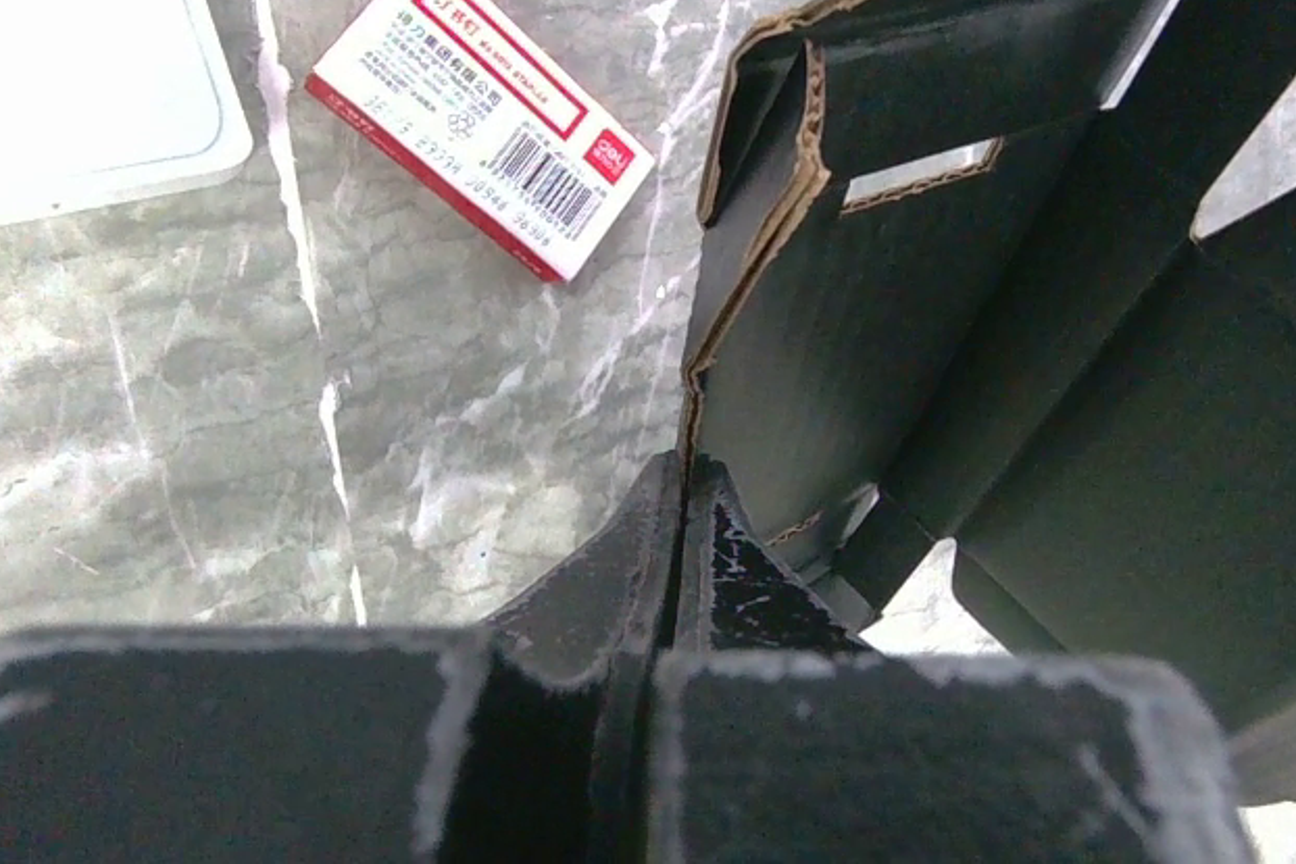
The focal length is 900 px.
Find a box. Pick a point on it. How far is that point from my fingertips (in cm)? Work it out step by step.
Where the fingertips would meet: at (694, 475), depth ≈ 14.9 cm
Box: at (436, 78), depth ≈ 19.0 cm
Ahead = object depth - fingertip depth = 19.0 - 14.9 = 4.1 cm
Right of the fingertips ≈ -5.6 cm
Down from the fingertips ≈ -7.9 cm
Straight-line distance = √(ahead² + right² + down²) = √(4.1² + (-5.6)² + (-7.9)²) = 10.5 cm
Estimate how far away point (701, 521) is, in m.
0.112
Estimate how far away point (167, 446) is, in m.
0.179
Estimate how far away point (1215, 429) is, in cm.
15.8
